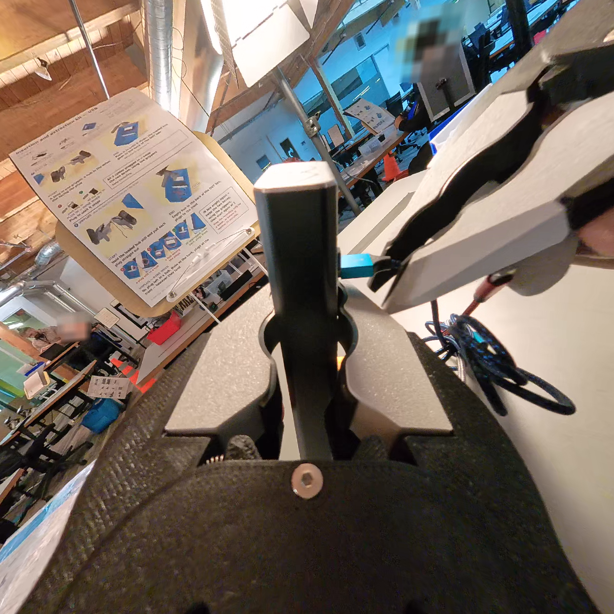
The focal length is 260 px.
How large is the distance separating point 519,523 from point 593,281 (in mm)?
250

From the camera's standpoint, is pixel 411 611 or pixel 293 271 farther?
pixel 293 271

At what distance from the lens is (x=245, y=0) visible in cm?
46.8

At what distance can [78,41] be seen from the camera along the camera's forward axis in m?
2.74

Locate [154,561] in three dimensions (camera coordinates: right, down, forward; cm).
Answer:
(-2.4, 4.1, 4.1)

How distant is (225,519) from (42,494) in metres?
4.62

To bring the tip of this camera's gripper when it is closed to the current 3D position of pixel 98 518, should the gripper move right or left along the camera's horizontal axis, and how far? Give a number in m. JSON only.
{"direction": "left", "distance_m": 0.040}

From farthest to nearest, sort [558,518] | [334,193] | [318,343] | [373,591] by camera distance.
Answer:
[558,518]
[318,343]
[334,193]
[373,591]

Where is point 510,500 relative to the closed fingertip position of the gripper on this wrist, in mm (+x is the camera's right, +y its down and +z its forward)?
(40, 54, -102)

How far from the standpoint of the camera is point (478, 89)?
1552mm

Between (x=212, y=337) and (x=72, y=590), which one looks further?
(x=212, y=337)

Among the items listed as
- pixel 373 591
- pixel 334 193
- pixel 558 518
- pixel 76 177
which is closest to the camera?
pixel 373 591

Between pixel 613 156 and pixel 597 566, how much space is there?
0.17m

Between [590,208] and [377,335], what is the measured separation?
0.07 meters

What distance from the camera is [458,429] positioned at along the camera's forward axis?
0.207 ft

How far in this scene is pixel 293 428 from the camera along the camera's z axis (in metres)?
0.28

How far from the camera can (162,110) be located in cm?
51.6

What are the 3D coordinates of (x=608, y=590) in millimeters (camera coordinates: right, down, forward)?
(124, 117, 106)

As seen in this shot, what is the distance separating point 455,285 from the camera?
0.323 feet

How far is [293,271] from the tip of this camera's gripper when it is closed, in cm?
7.0

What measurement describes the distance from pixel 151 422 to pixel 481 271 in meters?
0.11

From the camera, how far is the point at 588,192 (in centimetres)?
7.0

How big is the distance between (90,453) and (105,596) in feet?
14.50

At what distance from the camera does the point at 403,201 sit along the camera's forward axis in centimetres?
60.0

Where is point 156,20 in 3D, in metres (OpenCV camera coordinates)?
(-1.316, -2.504, 2.253)

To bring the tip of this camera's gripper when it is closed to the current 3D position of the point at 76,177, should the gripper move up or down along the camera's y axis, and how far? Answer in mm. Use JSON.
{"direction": "up", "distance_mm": 220}

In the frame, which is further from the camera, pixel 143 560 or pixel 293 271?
pixel 293 271
